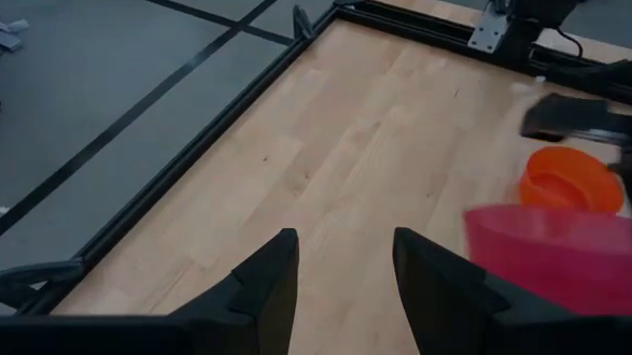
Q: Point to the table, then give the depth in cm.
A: (379, 126), 58.9 centimeters
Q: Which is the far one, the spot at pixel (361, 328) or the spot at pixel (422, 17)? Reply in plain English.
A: That's the spot at pixel (422, 17).
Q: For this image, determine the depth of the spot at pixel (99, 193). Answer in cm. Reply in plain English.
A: Roughly 142.6 centimeters.
